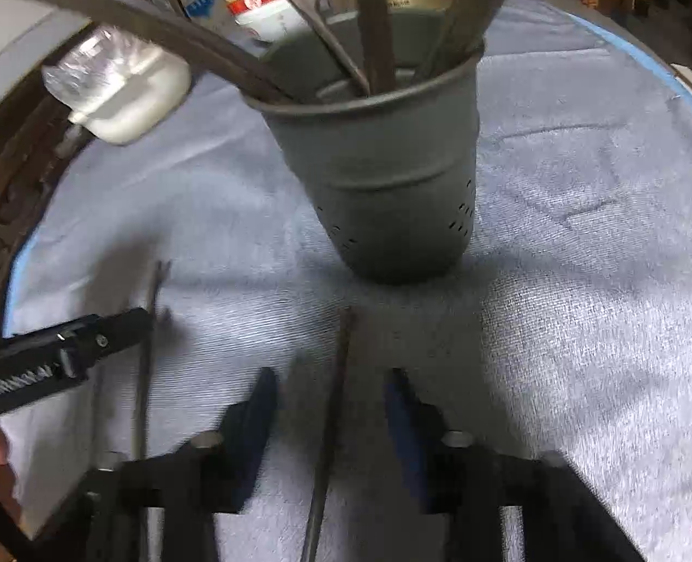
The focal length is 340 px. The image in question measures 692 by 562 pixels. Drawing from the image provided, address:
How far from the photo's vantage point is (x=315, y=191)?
0.12m

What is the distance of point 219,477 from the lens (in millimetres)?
71

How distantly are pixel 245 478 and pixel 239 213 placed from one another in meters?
0.17

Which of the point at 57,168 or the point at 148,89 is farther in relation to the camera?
the point at 57,168

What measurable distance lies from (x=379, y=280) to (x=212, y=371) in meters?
0.10

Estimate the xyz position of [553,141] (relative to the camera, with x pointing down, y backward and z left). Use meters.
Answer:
(-0.089, -0.172, -0.134)

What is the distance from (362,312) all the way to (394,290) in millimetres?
18

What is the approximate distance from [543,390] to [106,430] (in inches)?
9.65

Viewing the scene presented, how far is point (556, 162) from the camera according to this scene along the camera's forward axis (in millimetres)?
165

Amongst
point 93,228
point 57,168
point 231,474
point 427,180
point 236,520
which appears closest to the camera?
point 231,474

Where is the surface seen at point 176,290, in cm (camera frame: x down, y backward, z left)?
(0.5, -19.2, 10.7)

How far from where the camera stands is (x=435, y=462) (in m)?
0.07

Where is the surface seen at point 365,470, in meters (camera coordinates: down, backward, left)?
(0.077, -0.122, -0.009)

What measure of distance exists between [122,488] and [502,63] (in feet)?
1.15

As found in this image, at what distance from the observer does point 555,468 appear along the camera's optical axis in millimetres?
62

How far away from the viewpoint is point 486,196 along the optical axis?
0.17 m

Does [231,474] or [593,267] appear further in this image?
[593,267]

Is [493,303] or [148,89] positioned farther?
[148,89]

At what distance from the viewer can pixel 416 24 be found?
0.324ft

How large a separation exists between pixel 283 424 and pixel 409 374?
6.0cm

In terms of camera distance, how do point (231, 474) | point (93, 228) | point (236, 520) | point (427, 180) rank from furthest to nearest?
point (93, 228) → point (236, 520) → point (427, 180) → point (231, 474)

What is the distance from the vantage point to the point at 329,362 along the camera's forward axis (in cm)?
14.7

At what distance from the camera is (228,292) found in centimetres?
18.0
